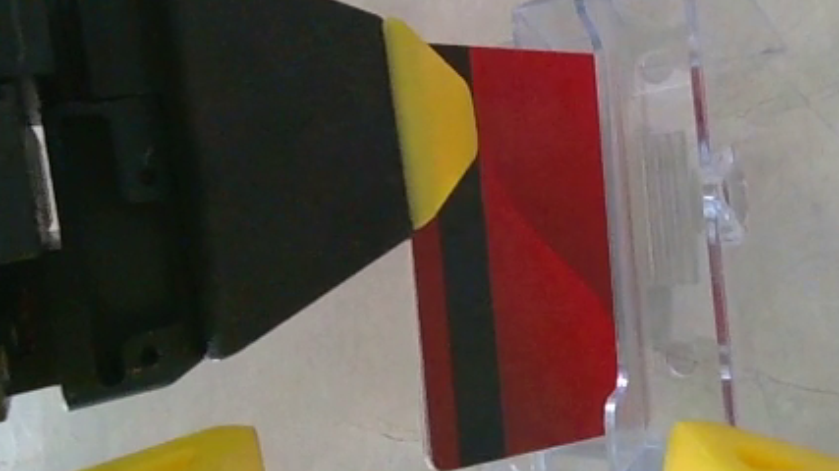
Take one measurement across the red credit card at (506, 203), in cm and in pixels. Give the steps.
Real span ≈ 8.5 cm
Edges: (495, 49), (526, 452)
Apparent span = sqrt((526 - 495)^2 + (452 - 49)^2) = 404 px
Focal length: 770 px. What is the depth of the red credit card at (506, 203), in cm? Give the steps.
Distance = focal length * real span / apparent span = 770 * 8.5 / 404 = 16.2 cm
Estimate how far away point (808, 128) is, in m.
0.21
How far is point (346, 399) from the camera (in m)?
0.29
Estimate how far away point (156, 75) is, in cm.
11.3
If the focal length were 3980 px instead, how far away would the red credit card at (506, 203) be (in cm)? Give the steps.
Distance = focal length * real span / apparent span = 3980 * 8.5 / 404 = 83.7 cm
